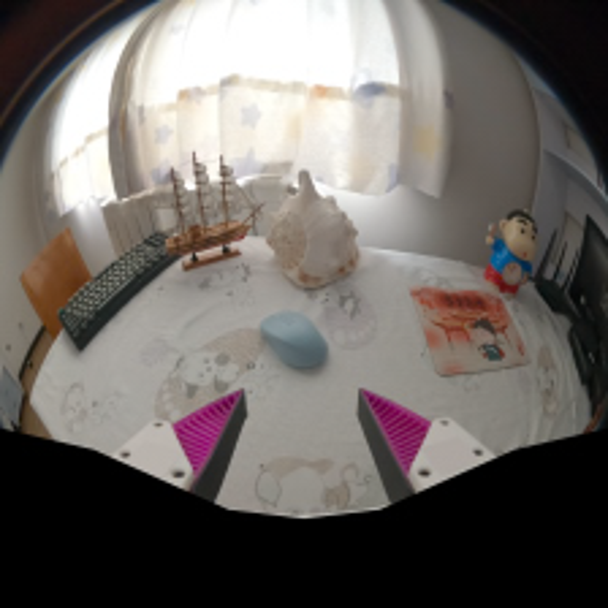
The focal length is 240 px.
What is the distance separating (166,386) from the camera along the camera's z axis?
10.08 inches

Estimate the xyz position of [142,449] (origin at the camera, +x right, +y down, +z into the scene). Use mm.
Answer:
(-69, 62, 67)

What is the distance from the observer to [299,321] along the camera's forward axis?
0.31m

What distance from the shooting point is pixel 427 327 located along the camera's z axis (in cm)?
35.9

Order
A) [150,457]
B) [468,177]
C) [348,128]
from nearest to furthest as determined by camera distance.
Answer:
1. [150,457]
2. [348,128]
3. [468,177]

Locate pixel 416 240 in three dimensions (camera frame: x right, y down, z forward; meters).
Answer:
(0.382, -0.214, 0.725)

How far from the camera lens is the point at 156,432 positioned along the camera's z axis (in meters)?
0.08

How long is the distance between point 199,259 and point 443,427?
0.50m

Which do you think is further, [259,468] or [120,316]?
[120,316]

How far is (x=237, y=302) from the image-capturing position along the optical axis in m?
0.39

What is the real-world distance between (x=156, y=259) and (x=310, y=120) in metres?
0.50

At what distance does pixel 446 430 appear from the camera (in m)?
0.09

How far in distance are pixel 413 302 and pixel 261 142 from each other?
1.972 ft

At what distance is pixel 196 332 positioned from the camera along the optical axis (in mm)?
331

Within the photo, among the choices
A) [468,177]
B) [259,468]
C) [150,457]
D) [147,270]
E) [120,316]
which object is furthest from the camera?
[468,177]

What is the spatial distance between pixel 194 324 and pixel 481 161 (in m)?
0.90

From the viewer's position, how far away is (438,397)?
0.865 feet

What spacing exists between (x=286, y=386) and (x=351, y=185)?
0.53 metres

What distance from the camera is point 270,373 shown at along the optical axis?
292mm

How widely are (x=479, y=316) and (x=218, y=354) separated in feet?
1.56

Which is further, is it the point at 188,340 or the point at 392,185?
the point at 392,185

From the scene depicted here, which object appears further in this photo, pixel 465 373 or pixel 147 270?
pixel 147 270

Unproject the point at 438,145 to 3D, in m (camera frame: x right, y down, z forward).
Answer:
(0.361, -0.425, 0.450)
